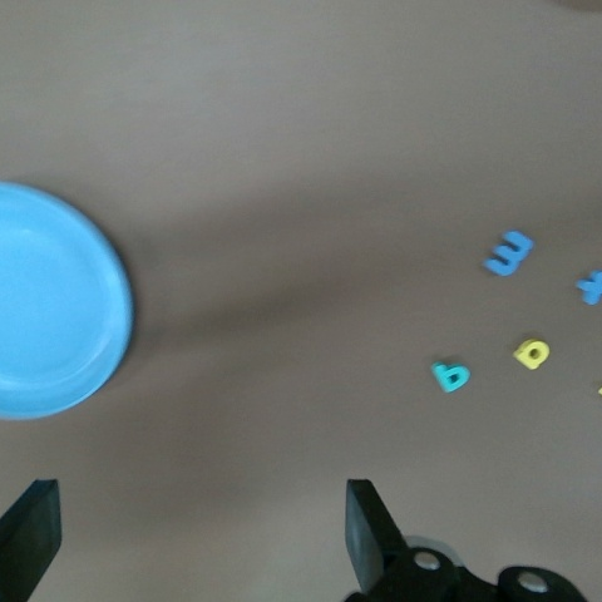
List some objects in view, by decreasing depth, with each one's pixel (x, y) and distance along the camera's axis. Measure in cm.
- blue letter: [452, 378], 45.4 cm
- yellow letter: [532, 353], 45.3 cm
- blue letter: [508, 258], 41.6 cm

